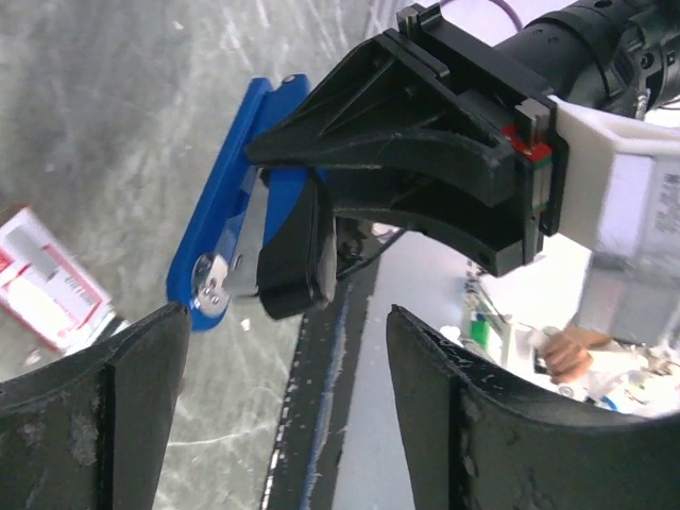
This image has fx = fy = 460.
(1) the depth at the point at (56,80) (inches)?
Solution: 8.9 inches
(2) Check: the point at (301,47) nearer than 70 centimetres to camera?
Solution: yep
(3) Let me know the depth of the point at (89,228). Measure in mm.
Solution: 244 millimetres
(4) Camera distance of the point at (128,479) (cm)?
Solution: 9.5 centimetres
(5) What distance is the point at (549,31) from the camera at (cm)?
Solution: 18.7 centimetres
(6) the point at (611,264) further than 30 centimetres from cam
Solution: nope
